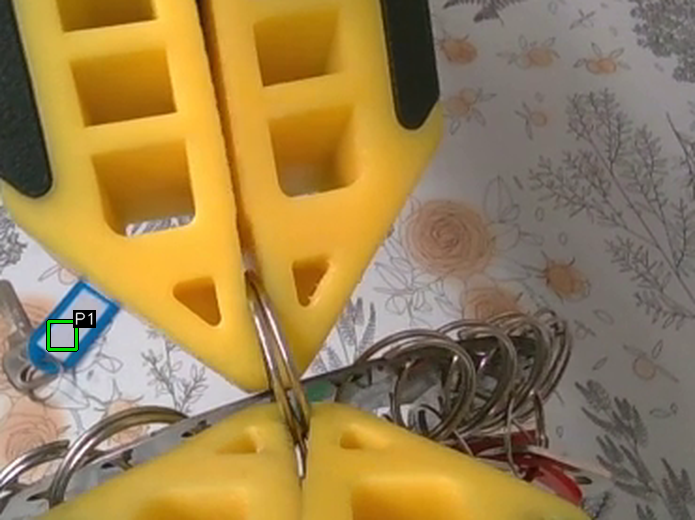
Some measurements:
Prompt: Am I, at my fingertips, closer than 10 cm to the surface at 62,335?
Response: No

